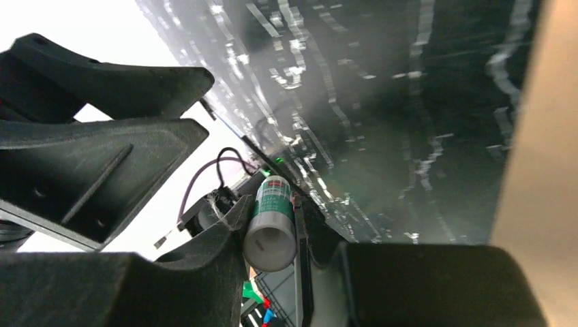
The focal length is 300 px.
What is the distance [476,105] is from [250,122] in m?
0.285

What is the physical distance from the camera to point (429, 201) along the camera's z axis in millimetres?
111

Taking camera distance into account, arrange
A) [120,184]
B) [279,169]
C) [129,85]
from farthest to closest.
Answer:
[279,169] > [129,85] > [120,184]

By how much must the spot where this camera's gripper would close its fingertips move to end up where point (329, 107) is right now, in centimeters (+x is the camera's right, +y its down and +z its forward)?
(2.5, -4.3, -2.3)

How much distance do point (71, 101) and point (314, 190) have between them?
21.0cm

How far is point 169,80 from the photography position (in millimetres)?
203

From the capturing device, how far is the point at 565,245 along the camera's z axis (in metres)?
0.067

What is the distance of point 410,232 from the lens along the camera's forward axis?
0.152 metres

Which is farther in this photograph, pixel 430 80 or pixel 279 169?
pixel 279 169

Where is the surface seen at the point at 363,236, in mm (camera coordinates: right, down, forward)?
(64, 61, 255)

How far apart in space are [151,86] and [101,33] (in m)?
0.384

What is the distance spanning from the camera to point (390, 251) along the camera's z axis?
0.033 meters

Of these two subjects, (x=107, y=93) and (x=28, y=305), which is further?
(x=107, y=93)

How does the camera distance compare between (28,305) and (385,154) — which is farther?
(385,154)

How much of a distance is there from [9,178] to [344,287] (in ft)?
0.541

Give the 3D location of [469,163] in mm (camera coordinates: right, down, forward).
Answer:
(47, -1, 77)

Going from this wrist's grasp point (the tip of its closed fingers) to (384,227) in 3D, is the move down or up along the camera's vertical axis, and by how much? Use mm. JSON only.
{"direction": "down", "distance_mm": 20}

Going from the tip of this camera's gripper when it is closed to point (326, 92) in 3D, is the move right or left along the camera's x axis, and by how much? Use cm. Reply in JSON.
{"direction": "right", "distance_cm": 2.3}

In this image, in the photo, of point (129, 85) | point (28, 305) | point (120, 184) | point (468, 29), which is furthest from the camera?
point (129, 85)

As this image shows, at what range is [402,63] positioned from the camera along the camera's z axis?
0.072 m

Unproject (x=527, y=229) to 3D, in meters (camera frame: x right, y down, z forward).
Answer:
(0.059, 0.016, 0.073)

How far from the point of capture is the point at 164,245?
0.773 meters

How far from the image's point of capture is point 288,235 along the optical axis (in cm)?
10.6

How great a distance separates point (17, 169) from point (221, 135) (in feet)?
1.943

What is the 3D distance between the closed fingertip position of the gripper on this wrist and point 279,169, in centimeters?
26.0

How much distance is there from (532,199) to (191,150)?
133 mm

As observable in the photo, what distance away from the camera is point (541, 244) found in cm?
7.2
